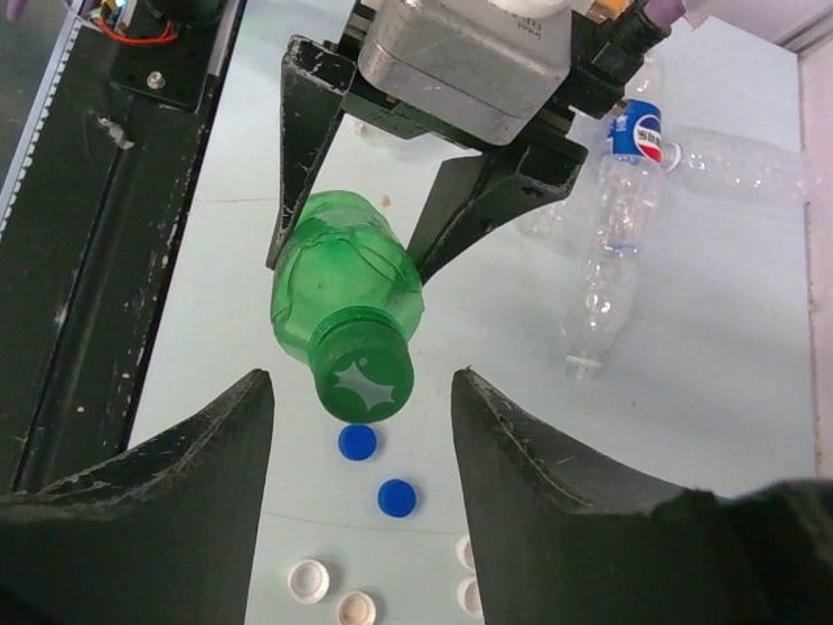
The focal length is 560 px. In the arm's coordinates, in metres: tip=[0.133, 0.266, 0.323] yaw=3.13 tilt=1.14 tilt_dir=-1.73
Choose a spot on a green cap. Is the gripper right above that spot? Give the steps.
Green cap: at (363, 371)
Spot straight below the gripper: (347, 385)
Gap right in the picture ≈ 0.004 m
Gap up in the picture ≈ 0.004 m
Picture right, in the arm's axes = (cos(yaw), sin(yaw)) = (cos(3.13), sin(3.13)) = (-1.000, 0.012)
Picture up, in the arm's axes = (-sin(yaw), cos(yaw)) = (-0.012, -1.000)
Move = gap right × picture right + gap up × picture up = 0.004 × (-1.000, 0.012) + 0.004 × (-0.012, -1.000) = (-0.004, -0.004) m
Target = tip + move = (0.133, 0.266) + (-0.004, -0.004) = (0.129, 0.262) m
Distance to move = √((-0.004)² + (-0.004)²) = 0.006 m
Lined up (within 0.02 m)? 0.006 < 0.02, so yes
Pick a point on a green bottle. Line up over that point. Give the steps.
Green bottle: at (348, 287)
Spot straight below the gripper: (347, 385)
Gap right in the picture ≈ 0.009 m
Gap up in the picture ≈ 0.038 m
Picture right, in the arm's axes = (cos(yaw), sin(yaw)) = (cos(3.13), sin(3.13)) = (-1.000, 0.012)
Picture up, in the arm's axes = (-sin(yaw), cos(yaw)) = (-0.012, -1.000)
Move = gap right × picture right + gap up × picture up = 0.009 × (-1.000, 0.012) + 0.038 × (-0.012, -1.000) = (-0.009, -0.038) m
Target = tip + move = (0.133, 0.266) + (-0.009, -0.038) = (0.124, 0.228) m
Distance to move = √((-0.009)² + (-0.038)²) = 0.039 m
Lined up before moving (within 0.02 m)? 0.039 ≥ 0.02, so no
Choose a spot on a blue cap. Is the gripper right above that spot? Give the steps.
Blue cap: at (397, 498)
Spot straight below the gripper: (347, 385)
Gap right in the picture ≈ 0.125 m
Gap up in the picture ≈ -0.059 m
Picture right, in the arm's axes = (cos(yaw), sin(yaw)) = (cos(3.13), sin(3.13)) = (-1.000, 0.012)
Picture up, in the arm's axes = (-sin(yaw), cos(yaw)) = (-0.012, -1.000)
Move = gap right × picture right + gap up × picture up = 0.125 × (-1.000, 0.012) + (-0.059) × (-0.012, -1.000) = (-0.124, 0.060) m
Target = tip + move = (0.133, 0.266) + (-0.124, 0.060) = (0.009, 0.326) m
Distance to move = √((-0.124)² + 0.060²) = 0.138 m
Lined up (within 0.02 m)? 0.138 ≥ 0.02, so no
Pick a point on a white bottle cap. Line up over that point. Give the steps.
White bottle cap: at (310, 578)
Spot straight below the gripper: (347, 385)
Gap right in the picture ≈ 0.054 m (as if seen from straight overhead; perspective puts the point's pixel left of the landing spot)
Gap up in the picture ≈ -0.116 m
Picture right, in the arm's axes = (cos(yaw), sin(yaw)) = (cos(3.13), sin(3.13)) = (-1.000, 0.012)
Picture up, in the arm's axes = (-sin(yaw), cos(yaw)) = (-0.012, -1.000)
Move = gap right × picture right + gap up × picture up = 0.054 × (-1.000, 0.012) + (-0.116) × (-0.012, -1.000) = (-0.053, 0.117) m
Target = tip + move = (0.133, 0.266) + (-0.053, 0.117) = (0.080, 0.383) m
Distance to move = √((-0.053)² + 0.117²) = 0.128 m
Lined up before moving (within 0.02 m)? 0.128 ≥ 0.02, so no
